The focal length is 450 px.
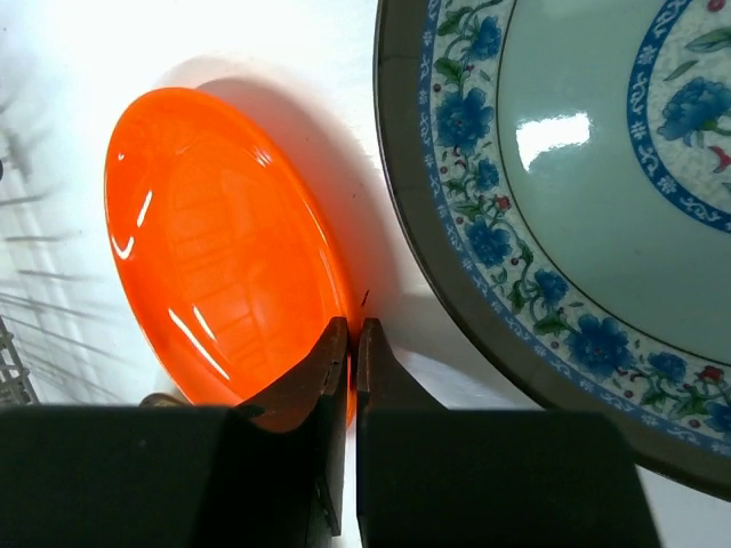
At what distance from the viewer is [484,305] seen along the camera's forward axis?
0.108m

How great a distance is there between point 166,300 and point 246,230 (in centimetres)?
7.7

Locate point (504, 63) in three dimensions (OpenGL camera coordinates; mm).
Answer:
(28, 45, -96)

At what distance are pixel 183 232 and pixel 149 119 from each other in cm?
5.0

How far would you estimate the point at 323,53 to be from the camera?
126 millimetres

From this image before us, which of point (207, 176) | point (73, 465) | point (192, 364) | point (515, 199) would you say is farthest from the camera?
point (192, 364)

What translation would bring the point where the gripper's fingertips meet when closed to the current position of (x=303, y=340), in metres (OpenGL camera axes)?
(-0.022, -0.008, -0.022)

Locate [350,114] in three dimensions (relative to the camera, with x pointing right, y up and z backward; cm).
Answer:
(-0.7, 4.5, -12.8)

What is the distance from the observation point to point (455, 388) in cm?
13.9

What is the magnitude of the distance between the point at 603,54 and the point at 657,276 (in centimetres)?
4.6

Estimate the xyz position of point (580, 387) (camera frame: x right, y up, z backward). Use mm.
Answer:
(46, -26, -101)

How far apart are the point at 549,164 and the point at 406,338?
70 millimetres

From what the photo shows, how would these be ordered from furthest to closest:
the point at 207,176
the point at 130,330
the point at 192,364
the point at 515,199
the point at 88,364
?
the point at 88,364
the point at 130,330
the point at 192,364
the point at 207,176
the point at 515,199

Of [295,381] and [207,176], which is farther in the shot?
[207,176]

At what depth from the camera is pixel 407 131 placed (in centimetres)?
10.4

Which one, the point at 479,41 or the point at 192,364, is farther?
the point at 192,364

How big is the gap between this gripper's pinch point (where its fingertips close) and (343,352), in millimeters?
39

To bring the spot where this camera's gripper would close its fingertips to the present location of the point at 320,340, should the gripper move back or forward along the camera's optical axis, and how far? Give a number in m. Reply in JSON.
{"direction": "back", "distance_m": 0.031}

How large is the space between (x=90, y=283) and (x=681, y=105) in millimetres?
330

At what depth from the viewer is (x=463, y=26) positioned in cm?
9.5

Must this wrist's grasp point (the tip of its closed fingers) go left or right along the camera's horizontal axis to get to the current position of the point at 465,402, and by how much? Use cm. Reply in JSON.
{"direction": "right", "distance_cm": 3.4}

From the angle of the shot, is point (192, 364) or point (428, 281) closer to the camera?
point (428, 281)

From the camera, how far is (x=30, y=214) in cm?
32.3

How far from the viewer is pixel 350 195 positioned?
13.8cm

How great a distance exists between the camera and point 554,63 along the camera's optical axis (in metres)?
0.091

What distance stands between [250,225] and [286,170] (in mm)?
41

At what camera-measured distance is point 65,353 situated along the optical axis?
39.1cm
